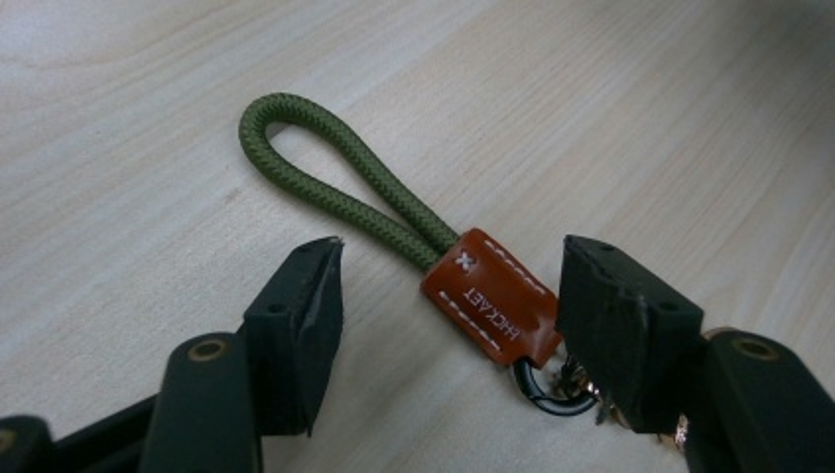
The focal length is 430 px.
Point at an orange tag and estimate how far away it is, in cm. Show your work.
Pixel: (479, 284)
Edge pixels: (447, 255), (552, 354)
Span in pixels = √((552 − 447)² + (354 − 255)²) = 144 px
Actual span ≈ 3.9 cm
Distance from the camera = focal length × actual span ÷ span in pixels = 430 × 3.9 ÷ 144 = 11.6 cm
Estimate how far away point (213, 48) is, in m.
0.124
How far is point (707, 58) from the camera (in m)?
0.164
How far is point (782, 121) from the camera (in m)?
0.164
